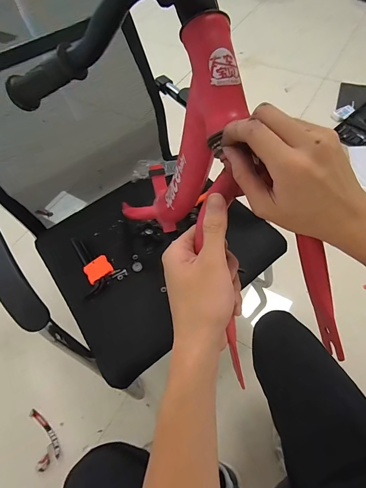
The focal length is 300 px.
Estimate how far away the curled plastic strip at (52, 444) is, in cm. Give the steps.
Endpoints: (34, 409), (42, 472)
Real size ~ 19.4 cm
Apparent size = sqrt((42 - 34)**2 + (472 - 409)**2) = 64 px
Depth = focal length * real size / apparent size = 300 * 19.4 / 64 = 90.9 cm
